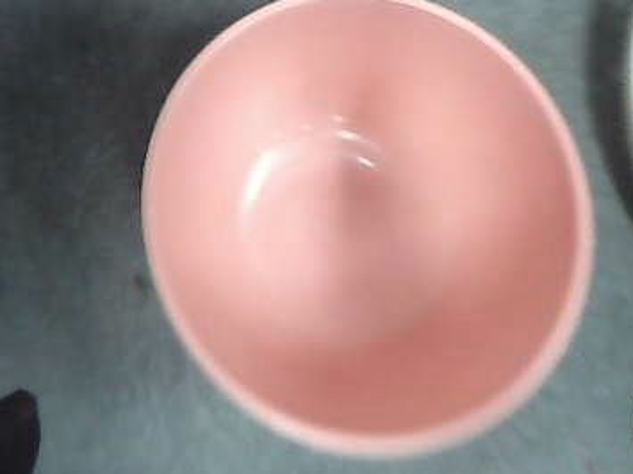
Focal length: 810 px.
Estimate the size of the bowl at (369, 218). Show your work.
Real size ≈ 12.3 cm
Edge pixels: (200, 54), (535, 389)
Size in the image = √((535 - 200)² + (389 - 54)²) = 474 px
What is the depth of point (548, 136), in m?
0.231
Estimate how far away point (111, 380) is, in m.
0.239
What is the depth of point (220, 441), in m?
0.244
